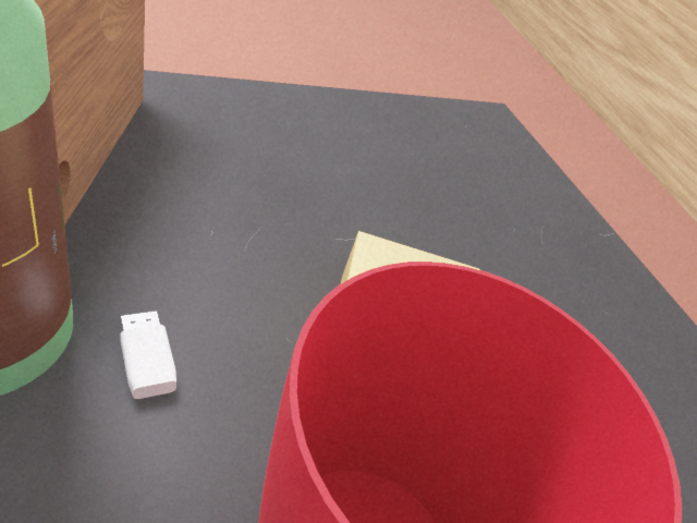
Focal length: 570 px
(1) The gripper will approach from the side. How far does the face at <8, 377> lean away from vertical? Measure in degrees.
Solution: 0
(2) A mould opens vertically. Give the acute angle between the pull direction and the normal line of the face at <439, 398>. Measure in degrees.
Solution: 85
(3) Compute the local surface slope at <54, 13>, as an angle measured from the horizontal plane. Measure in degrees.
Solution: 90
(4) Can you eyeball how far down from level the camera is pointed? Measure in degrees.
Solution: 42
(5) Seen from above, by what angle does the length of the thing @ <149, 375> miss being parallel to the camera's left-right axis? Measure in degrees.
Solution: 66
